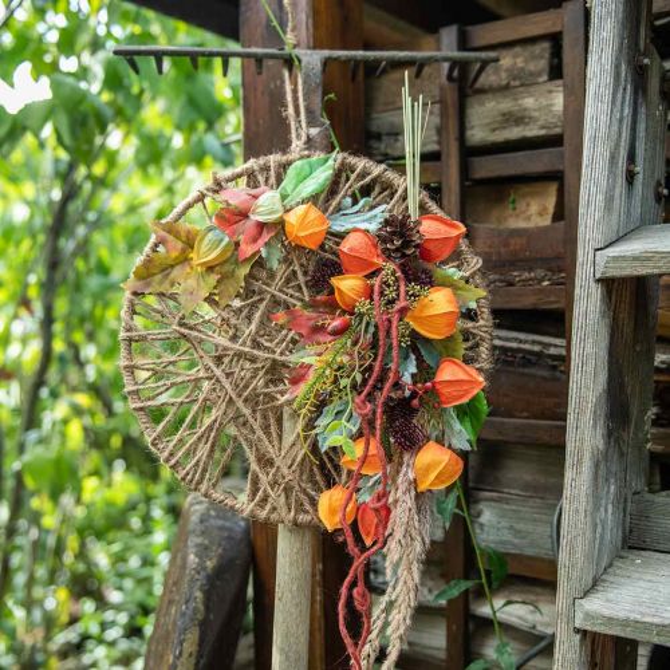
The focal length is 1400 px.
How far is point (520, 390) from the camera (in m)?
1.756
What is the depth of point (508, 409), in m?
1.767
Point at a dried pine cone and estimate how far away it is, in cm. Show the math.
Position in the image: (404, 425)
Edges: (393, 398), (413, 449)
Apparent size = sqrt((413 - 393)^2 + (449 - 398)^2) = 55 px
Physical size: about 5.1 cm
Distance from the camera = focal length * physical size / apparent size = 1400 * 5.1 / 55 = 129.8 cm
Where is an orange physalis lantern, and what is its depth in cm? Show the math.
Position in the image: (434, 314)
Edges: (420, 332), (453, 292)
Apparent size = sqrt((453 - 420)^2 + (332 - 292)^2) = 52 px
Physical size: about 4.8 cm
Distance from the camera = focal length * physical size / apparent size = 1400 * 4.8 / 52 = 129.2 cm
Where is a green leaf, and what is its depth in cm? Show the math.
Position in the image: (157, 275)
Edges: (123, 286), (189, 264)
Apparent size = sqrt((189 - 123)^2 + (286 - 264)^2) = 70 px
Physical size: about 6.8 cm
Distance from the camera = focal length * physical size / apparent size = 1400 * 6.8 / 70 = 136.0 cm
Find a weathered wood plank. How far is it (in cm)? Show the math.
Position in the image: (481, 121)
Edges: (366, 140), (562, 109)
Apparent size = sqrt((562 - 366)^2 + (140 - 109)^2) = 198 px
Physical size: about 24.9 cm
Distance from the camera = focal length * physical size / apparent size = 1400 * 24.9 / 198 = 176.1 cm
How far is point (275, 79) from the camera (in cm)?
170.0
